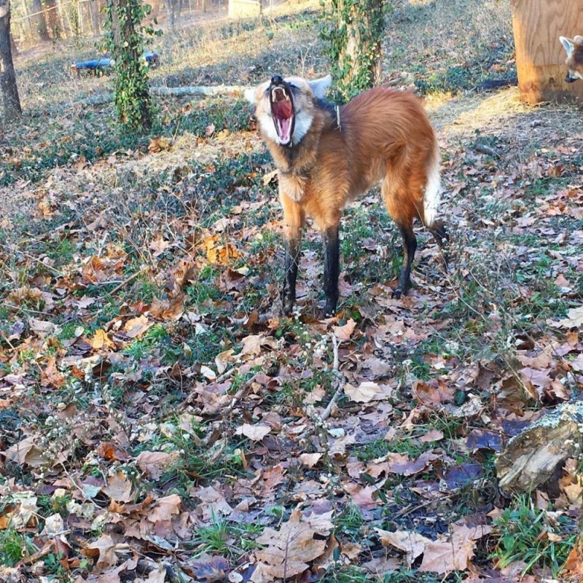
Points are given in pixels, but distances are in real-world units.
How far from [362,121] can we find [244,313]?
4.99 feet

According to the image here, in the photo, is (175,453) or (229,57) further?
(229,57)

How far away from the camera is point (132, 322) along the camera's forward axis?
14.4ft

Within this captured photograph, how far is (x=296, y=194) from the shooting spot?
13.7 ft

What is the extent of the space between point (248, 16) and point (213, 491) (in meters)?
24.5

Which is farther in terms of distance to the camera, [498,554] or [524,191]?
[524,191]

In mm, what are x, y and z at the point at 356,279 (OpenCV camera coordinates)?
(470, -87, 4711)

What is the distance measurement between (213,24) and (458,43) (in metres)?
12.9

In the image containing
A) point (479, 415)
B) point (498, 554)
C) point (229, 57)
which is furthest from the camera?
point (229, 57)

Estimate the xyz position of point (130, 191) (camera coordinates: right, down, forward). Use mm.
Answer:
(-1618, -1005, 6559)

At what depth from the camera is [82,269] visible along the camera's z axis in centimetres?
526

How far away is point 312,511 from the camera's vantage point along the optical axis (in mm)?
2500

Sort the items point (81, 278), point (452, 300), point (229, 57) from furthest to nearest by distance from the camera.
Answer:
1. point (229, 57)
2. point (81, 278)
3. point (452, 300)

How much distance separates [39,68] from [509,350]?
66.7 ft

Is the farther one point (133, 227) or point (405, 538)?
point (133, 227)

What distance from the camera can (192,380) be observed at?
12.1 feet

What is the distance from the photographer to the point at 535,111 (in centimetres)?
786

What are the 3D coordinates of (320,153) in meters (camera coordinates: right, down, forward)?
(0.18, -0.87, 4.10)

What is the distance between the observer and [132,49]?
9.78 metres

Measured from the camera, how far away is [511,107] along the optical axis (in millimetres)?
8188

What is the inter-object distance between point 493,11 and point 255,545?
44.3ft

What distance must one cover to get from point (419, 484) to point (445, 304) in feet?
5.82

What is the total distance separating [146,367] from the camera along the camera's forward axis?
3.85 meters
